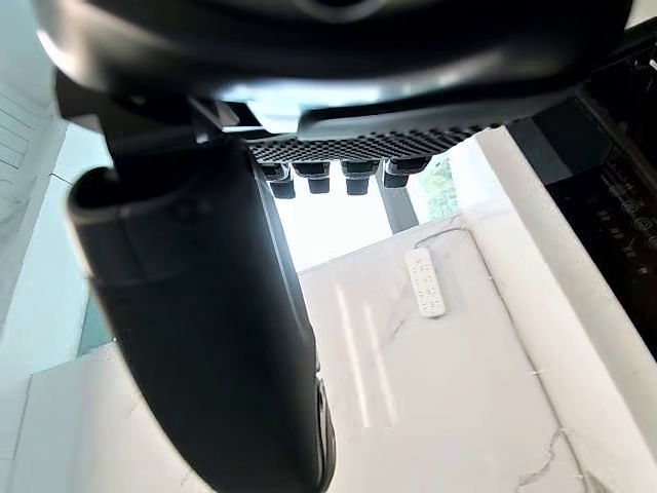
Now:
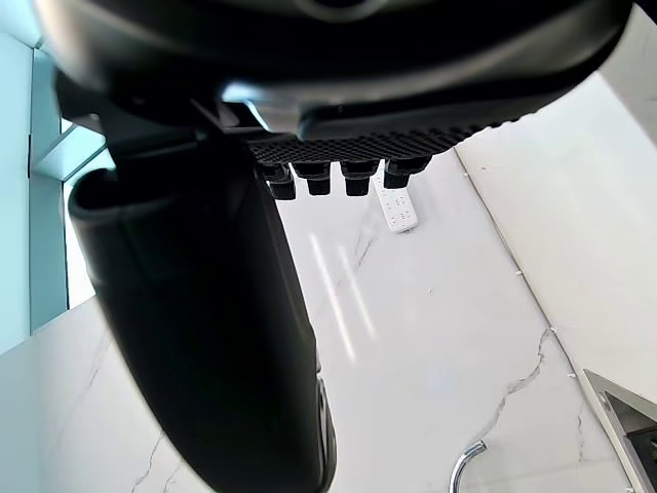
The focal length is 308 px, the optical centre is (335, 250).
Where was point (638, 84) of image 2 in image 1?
[576, 286]
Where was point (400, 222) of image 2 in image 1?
[430, 308]
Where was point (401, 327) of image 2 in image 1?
[424, 407]
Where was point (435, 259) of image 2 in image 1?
[459, 348]
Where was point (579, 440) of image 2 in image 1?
out of view
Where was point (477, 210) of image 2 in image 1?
[499, 309]
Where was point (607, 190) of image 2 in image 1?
[573, 335]
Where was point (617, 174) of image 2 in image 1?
[575, 328]
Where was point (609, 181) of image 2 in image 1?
[573, 330]
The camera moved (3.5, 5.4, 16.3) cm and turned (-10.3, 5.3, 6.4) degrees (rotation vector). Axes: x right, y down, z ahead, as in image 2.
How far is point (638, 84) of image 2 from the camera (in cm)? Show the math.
Match in image 1: (576, 286)
Lens distortion: small
Corrected for the turn = (576, 286) rotated by (10.3, -5.3, -6.4) degrees = (533, 206)
Disparity in y = 206 - 84 = 122 px
Pixels from centre = 206 - 250 = -44 px
Depth = (focal length · move down - pixels from centre · move ahead) / disparity = (308 · 5.4 - (-44) · 16.3) / 122 = (1663.2 - (-717.2)) / 122 = 2380.4 / 122 = 19.5 cm
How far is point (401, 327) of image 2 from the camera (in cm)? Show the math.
Match in image 1: (424, 407)
Lens distortion: small
Corrected for the turn = (424, 407) rotated by (10.3, -5.3, -6.4) degrees = (401, 332)
Disparity in y = 332 - 327 = 5 px, too small to triangulate
Depth by eye ≈ 76.4 cm
